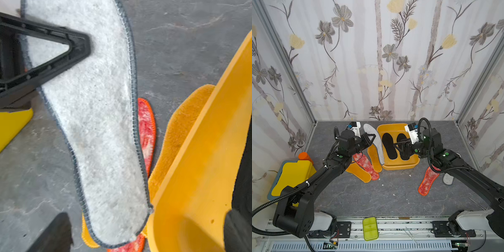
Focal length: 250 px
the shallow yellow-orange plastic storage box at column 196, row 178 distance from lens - 13.2 inches
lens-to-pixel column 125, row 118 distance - 7.5 inches
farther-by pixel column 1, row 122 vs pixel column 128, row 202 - 12.8 inches
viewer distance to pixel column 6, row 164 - 21.9 inches
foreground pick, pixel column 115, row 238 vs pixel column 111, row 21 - pixel column 111, row 21
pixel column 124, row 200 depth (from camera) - 8.4 inches
